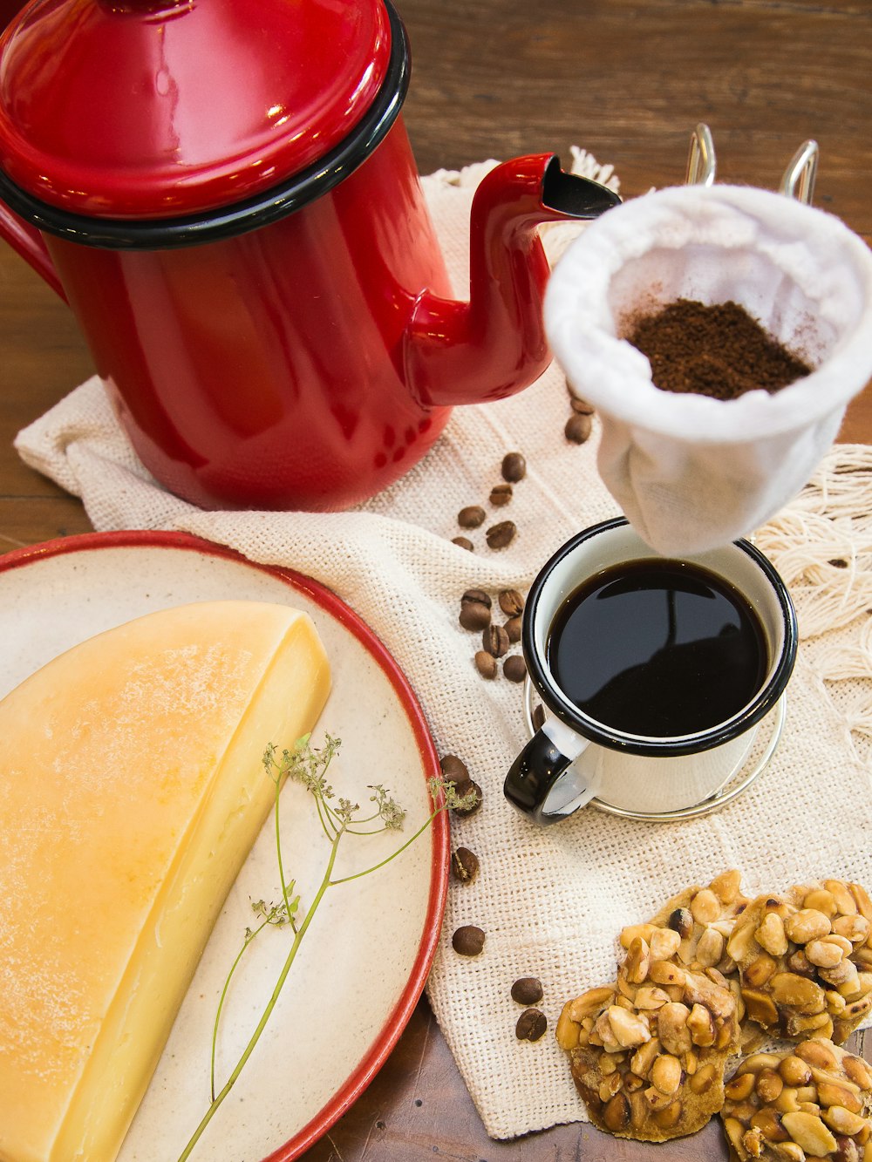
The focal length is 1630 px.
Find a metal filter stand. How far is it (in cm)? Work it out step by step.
Location: (790, 179)
Edge pixels: (687, 156), (816, 175)
Size in the image = sqrt((816 - 687)^2 + (175 - 156)^2) = 130 px
Actual size: about 4.3 cm
Depth = focal length * actual size / size in the image = 1630 * 4.3 / 130 = 53.9 cm
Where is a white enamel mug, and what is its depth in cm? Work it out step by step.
Location: (620, 753)
Edge pixels: (548, 823), (745, 541)
Size in the image = sqrt((745 - 548)^2 + (823 - 541)^2) = 344 px
Actual size: about 10.1 cm
Depth = focal length * actual size / size in the image = 1630 * 10.1 / 344 = 47.9 cm
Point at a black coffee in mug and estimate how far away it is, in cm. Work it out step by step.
Location: (658, 648)
Edge pixels: (547, 642), (767, 658)
Size in the image = sqrt((767 - 547)^2 + (658 - 642)^2) = 221 px
Actual size: about 6.6 cm
Depth = focal length * actual size / size in the image = 1630 * 6.6 / 221 = 48.7 cm
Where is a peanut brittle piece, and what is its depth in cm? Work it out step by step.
Location: (650, 1046)
Edge pixels: (627, 1137), (671, 962)
Size in the image = sqrt((671 - 627)^2 + (1137 - 962)^2) = 180 px
Actual size: about 5.2 cm
Depth = focal length * actual size / size in the image = 1630 * 5.2 / 180 = 47.1 cm
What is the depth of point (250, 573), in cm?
55.1
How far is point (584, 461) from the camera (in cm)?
58.5
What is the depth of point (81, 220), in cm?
45.9
